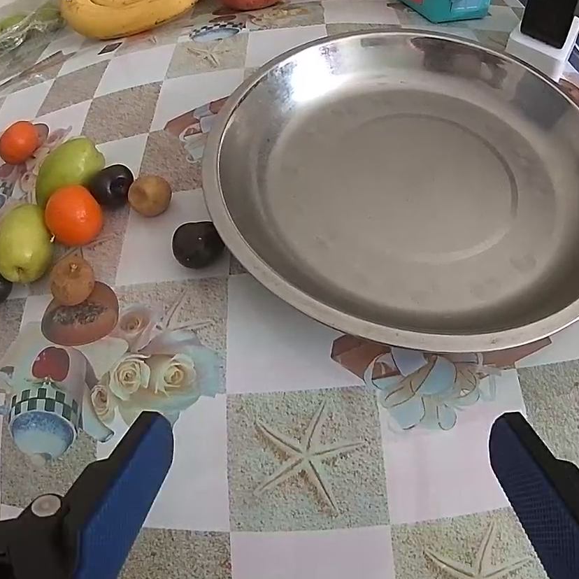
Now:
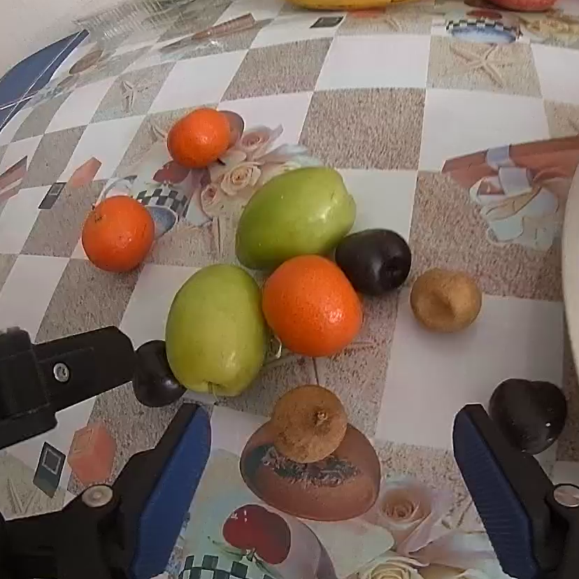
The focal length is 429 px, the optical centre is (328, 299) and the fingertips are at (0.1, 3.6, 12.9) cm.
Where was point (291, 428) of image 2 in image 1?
[58, 276]
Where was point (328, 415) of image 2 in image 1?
[77, 265]
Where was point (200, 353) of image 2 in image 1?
[9, 246]
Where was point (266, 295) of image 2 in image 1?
[46, 212]
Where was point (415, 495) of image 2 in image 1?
[139, 313]
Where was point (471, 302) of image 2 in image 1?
[157, 187]
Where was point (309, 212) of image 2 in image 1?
[71, 163]
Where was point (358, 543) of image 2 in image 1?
[108, 352]
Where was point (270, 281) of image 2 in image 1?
[47, 203]
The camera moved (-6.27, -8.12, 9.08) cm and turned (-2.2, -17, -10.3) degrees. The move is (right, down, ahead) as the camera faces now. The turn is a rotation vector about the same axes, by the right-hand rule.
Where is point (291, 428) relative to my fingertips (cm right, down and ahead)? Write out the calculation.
In image 1: (58, 276)
Lens distortion: too large to triangulate
Depth ≈ 13.4 cm
Right of the camera = (x - centre x) * depth / focal length = (291 - 328) * 13.4 / 429 = -1.2 cm
Down from the camera = (y - centre y) * depth / focal length = (428 - 299) * 13.4 / 429 = 4.0 cm
From the fingertips = (right, down, depth) - fingertips = (-1.2, 4.0, 13.4) - (0.1, 3.6, 12.9) = (-1.3, 0.4, 0.5) cm
Is that point where the fingertips would close? yes
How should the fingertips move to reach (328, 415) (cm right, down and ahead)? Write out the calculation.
In image 1: (77, 265)
Lens distortion: too large to triangulate
Depth ≈ 13.6 cm
Right of the camera = (x - centre x) * depth / focal length = (328 - 328) * 13.6 / 429 = 0.0 cm
Down from the camera = (y - centre y) * depth / focal length = (415 - 299) * 13.6 / 429 = 3.7 cm
From the fingertips = (right, down, depth) - fingertips = (0.0, 3.7, 13.6) - (0.1, 3.6, 12.9) = (-0.1, 0.1, 0.7) cm
Is that point where the fingertips would close? maybe
